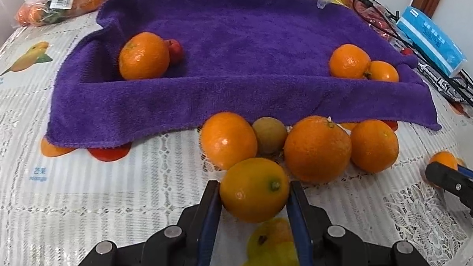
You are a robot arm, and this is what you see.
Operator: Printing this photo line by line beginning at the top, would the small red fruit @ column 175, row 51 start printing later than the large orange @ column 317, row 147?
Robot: No
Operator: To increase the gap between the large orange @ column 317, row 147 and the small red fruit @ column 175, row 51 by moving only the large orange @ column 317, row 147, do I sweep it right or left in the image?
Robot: Right
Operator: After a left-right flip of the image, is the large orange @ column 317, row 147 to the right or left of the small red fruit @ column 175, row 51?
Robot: Left
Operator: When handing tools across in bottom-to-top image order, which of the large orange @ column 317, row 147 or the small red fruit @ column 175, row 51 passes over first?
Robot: The large orange
